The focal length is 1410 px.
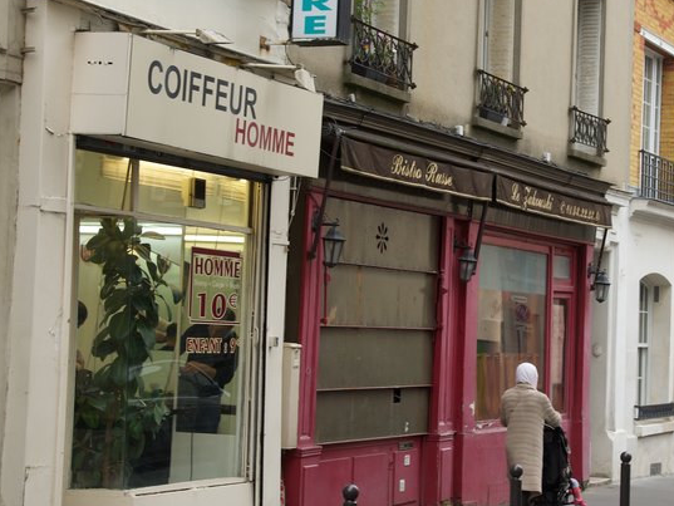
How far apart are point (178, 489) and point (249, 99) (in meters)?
2.90

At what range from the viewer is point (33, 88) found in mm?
8932

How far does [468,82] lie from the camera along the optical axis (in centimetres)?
1467

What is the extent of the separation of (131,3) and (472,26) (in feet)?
18.5

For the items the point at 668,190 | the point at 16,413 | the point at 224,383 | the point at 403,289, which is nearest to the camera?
the point at 16,413

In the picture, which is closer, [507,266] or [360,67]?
[360,67]

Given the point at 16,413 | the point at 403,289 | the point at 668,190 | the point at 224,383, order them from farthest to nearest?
the point at 668,190, the point at 403,289, the point at 224,383, the point at 16,413

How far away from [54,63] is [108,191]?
3.91 feet

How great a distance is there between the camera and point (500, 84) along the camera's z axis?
50.0ft

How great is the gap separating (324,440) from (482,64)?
507cm

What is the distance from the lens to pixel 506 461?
14.2 m

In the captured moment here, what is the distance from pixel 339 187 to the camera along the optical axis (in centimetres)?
1244

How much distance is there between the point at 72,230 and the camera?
9427 millimetres

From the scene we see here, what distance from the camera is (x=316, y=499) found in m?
12.1

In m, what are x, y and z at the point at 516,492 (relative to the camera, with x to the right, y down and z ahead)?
(1.23, 1.65, 9.63)

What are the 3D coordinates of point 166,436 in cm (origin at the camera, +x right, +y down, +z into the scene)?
(-127, 136, 1062)

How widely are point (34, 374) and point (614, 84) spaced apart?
11427mm

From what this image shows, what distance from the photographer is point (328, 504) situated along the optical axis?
40.4 ft

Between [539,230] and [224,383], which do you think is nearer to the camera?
[224,383]

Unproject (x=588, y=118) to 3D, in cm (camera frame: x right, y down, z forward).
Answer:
(315, -169, 1756)

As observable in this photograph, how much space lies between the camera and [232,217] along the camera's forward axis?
11.2 metres

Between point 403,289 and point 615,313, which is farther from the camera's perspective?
point 615,313

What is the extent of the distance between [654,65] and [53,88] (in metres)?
13.4
